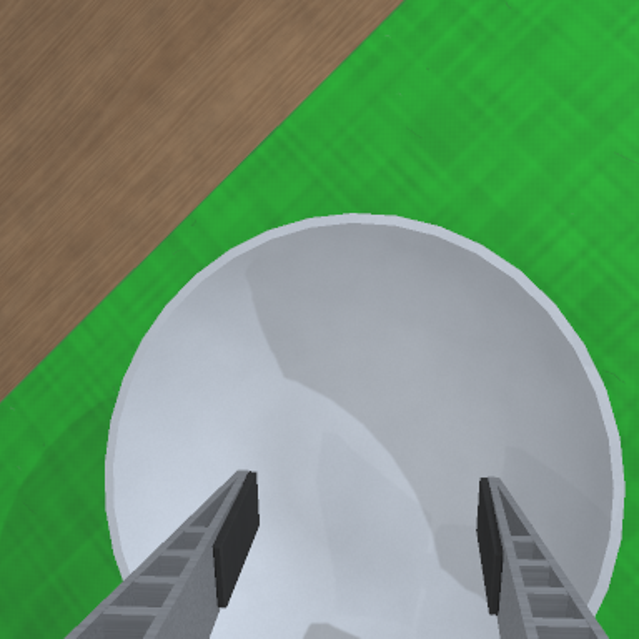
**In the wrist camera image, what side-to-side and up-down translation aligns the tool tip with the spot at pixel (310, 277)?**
Left by 0.022 m, up by 0.050 m

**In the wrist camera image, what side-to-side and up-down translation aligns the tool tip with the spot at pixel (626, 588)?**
Right by 0.081 m, down by 0.045 m

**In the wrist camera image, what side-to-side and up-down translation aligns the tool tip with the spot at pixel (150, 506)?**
Left by 0.073 m, down by 0.021 m

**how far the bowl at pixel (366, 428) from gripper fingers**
0.046 m

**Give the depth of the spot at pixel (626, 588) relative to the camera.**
0.195 m

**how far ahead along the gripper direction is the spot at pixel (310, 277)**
0.054 m

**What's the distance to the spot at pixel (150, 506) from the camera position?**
0.197 m

